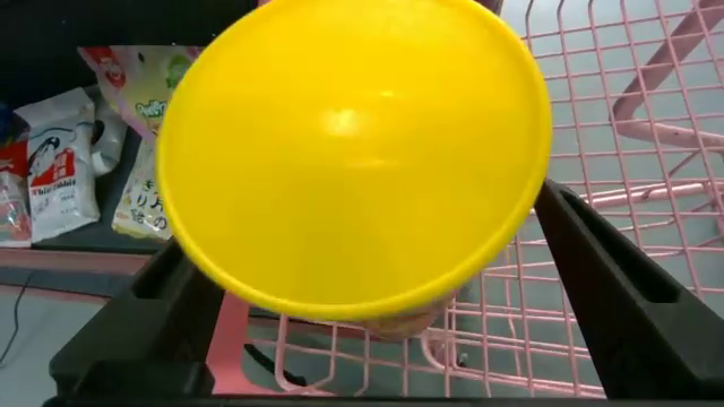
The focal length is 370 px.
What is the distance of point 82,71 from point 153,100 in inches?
16.74

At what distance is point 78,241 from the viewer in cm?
53.6

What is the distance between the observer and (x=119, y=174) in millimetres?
558

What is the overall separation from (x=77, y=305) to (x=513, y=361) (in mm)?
1226

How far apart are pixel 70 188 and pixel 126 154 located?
8.6 cm

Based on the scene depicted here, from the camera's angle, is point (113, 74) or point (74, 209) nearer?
point (113, 74)

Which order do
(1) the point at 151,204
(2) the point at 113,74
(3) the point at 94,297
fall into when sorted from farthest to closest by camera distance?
(3) the point at 94,297
(1) the point at 151,204
(2) the point at 113,74

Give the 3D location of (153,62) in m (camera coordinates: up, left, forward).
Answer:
(0.116, 0.168, 0.303)

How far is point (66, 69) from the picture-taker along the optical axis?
61.7cm

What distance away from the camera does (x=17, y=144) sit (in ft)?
1.952

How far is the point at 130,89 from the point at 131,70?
0.070 ft

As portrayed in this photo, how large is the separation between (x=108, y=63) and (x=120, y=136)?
285 millimetres

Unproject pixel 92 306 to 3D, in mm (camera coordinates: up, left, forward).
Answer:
(-302, 793, 1108)

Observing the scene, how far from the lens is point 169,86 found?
306 mm

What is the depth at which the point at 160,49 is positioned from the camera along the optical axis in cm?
29.5

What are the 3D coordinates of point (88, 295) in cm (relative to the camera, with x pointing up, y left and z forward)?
(-25.8, 77.1, 106.4)

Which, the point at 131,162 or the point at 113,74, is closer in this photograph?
the point at 113,74

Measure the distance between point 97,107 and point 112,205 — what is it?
0.520 feet

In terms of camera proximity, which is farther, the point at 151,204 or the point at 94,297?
the point at 94,297

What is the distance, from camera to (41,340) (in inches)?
45.31

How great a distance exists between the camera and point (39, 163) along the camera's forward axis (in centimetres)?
56.2

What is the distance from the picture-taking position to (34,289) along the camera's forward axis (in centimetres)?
118.5

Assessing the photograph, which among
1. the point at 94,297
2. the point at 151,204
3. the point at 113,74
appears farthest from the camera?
the point at 94,297
